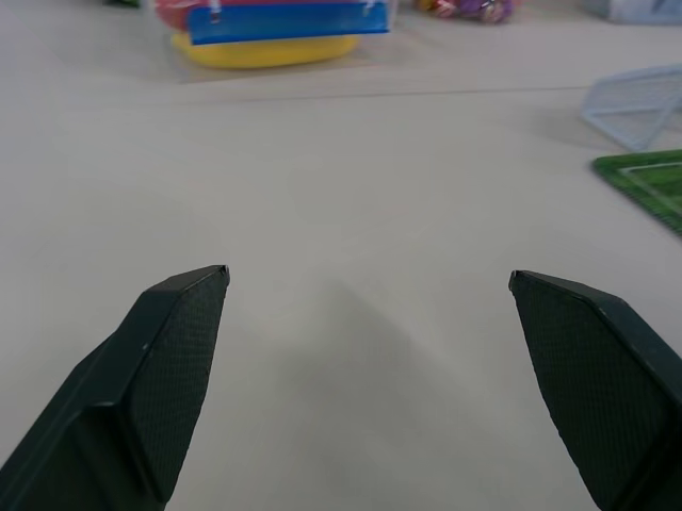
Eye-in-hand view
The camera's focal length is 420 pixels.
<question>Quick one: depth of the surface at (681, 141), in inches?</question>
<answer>10.4</answer>
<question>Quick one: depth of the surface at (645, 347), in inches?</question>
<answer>2.5</answer>
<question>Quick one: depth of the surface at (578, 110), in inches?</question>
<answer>11.9</answer>
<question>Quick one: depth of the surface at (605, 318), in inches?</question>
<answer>2.7</answer>
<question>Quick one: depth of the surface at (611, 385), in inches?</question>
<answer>2.6</answer>
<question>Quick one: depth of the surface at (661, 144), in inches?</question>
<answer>10.3</answer>
